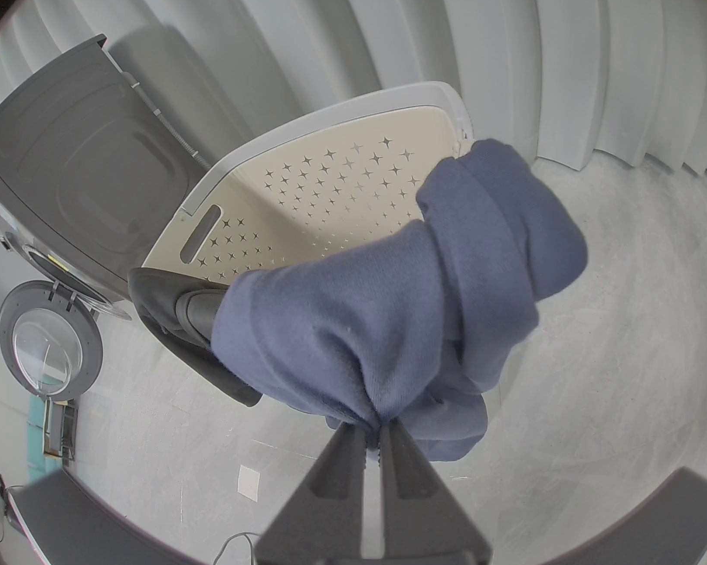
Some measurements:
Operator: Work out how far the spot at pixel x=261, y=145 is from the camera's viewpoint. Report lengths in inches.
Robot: Roughly 11.7 in from the viewpoint.
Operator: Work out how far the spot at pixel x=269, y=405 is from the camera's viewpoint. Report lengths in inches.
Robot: Roughly 17.9 in from the viewpoint.
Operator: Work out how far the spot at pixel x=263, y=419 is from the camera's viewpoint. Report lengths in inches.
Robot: Roughly 17.5 in from the viewpoint.
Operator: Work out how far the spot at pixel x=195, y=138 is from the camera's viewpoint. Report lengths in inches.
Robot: Roughly 19.1 in from the viewpoint.
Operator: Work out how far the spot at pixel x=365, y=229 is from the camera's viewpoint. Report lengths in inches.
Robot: Roughly 15.7 in from the viewpoint.
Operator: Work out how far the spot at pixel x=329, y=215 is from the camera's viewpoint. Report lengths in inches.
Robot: Roughly 15.4 in from the viewpoint.
